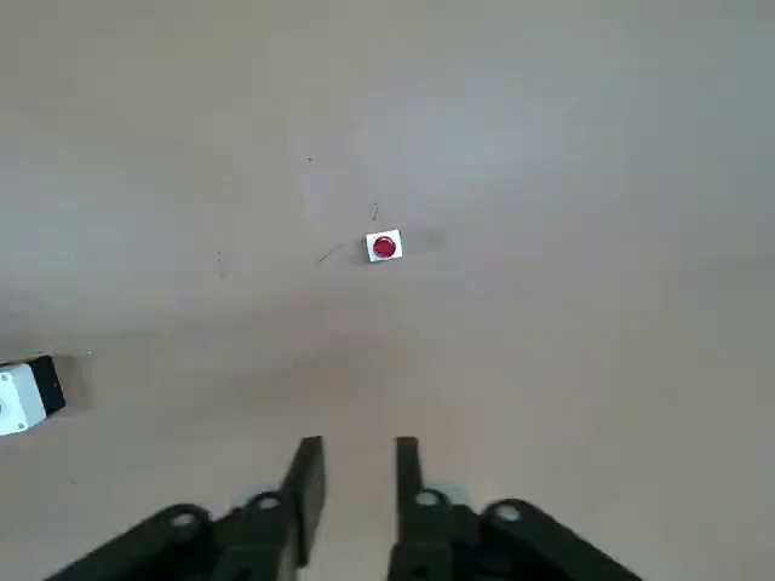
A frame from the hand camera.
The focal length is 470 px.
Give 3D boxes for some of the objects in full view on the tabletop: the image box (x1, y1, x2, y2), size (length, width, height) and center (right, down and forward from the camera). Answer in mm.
white cube with red dot: [366, 230, 402, 263], [38, 34, 74], [-3, -49, 530] mm

